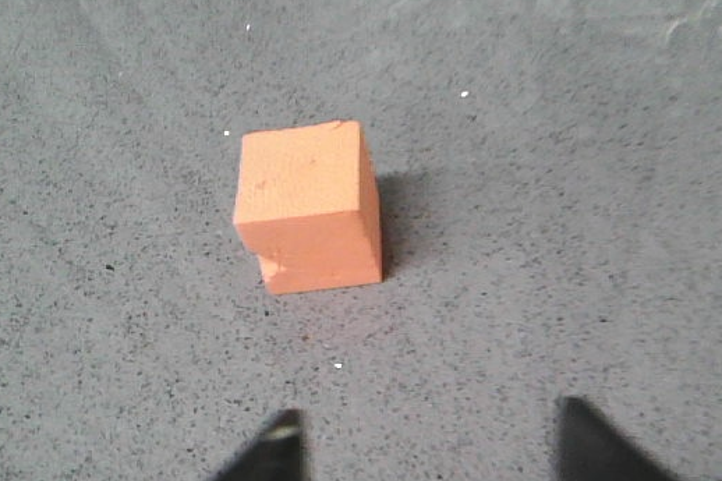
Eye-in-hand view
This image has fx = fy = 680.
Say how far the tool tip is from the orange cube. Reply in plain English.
Approximately 0.214 meters.
